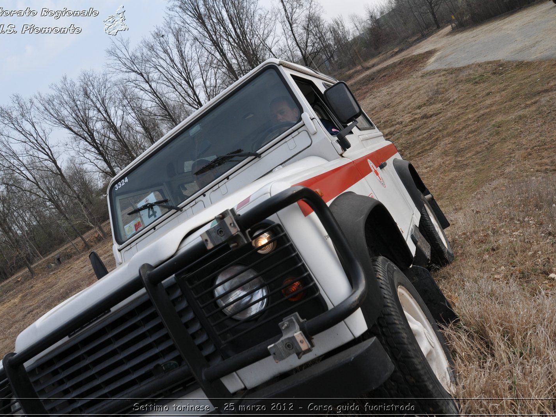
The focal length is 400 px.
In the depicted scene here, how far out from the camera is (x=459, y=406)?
1999mm

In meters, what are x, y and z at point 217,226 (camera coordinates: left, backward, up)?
(0.23, -1.50, -0.07)

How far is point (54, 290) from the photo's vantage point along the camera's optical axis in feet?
58.5

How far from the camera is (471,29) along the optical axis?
30.8 m

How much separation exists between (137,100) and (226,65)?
7.19 metres

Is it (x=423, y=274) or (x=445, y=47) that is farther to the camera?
(x=445, y=47)

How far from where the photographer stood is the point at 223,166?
2989 millimetres

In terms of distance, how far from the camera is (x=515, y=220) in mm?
4845

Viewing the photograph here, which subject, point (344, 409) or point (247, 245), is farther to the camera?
point (344, 409)

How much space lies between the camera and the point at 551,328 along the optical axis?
92.2 inches

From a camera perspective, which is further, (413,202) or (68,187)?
(68,187)

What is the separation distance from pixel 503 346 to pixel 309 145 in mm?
1707

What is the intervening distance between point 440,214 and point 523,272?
198cm

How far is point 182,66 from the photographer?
1059 inches

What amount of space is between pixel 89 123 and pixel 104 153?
2.36 metres

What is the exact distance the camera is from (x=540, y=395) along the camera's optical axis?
1.93 m

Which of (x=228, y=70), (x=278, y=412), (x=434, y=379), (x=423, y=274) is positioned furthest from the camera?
(x=228, y=70)

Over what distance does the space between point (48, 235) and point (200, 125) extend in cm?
3907

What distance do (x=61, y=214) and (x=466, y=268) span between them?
29.8 meters

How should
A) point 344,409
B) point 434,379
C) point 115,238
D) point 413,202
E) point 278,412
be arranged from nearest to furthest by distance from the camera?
point 278,412 → point 434,379 → point 344,409 → point 115,238 → point 413,202

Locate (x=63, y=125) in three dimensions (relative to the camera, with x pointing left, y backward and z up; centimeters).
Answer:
(1490, -2740, 578)

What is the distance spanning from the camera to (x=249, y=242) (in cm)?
156

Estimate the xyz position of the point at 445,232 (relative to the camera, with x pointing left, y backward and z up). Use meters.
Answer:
(-2.51, -5.95, -0.36)
